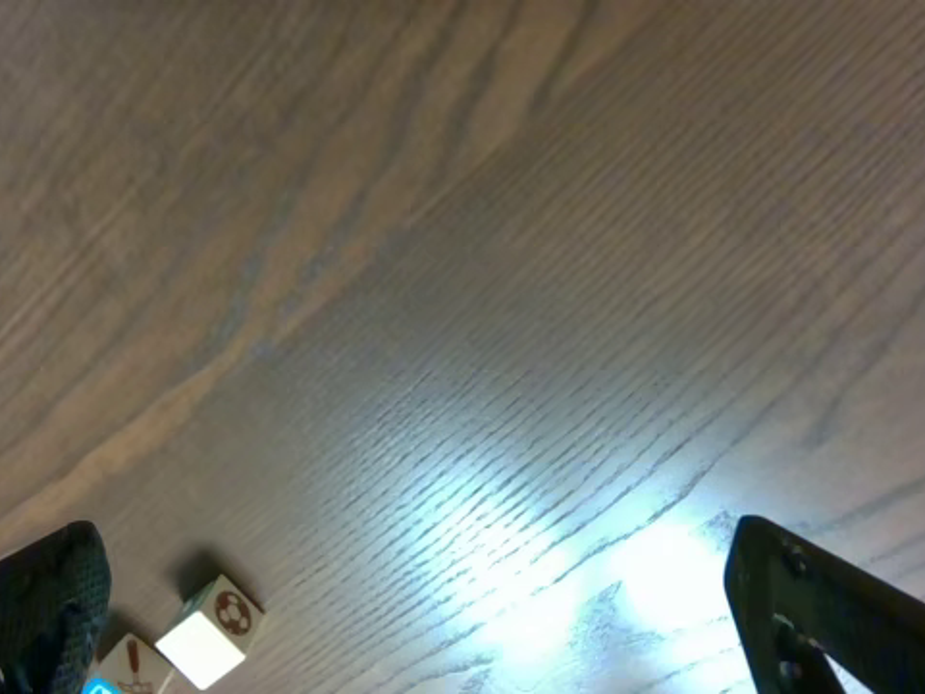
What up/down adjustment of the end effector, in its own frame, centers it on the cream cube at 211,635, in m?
down by 0.158
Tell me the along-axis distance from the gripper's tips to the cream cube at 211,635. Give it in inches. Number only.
4.8
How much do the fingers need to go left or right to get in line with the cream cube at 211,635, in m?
left by 0.086
